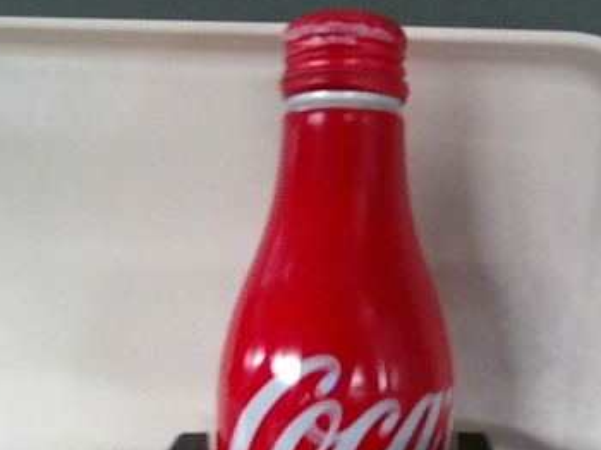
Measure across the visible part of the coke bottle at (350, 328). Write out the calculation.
True size ≈ 4.4 cm
Edges: (229, 328), (445, 328)
Size in pixels = 445 − 229 = 216 px
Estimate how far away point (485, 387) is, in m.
0.17
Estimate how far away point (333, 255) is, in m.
0.13
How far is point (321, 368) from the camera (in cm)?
12.2
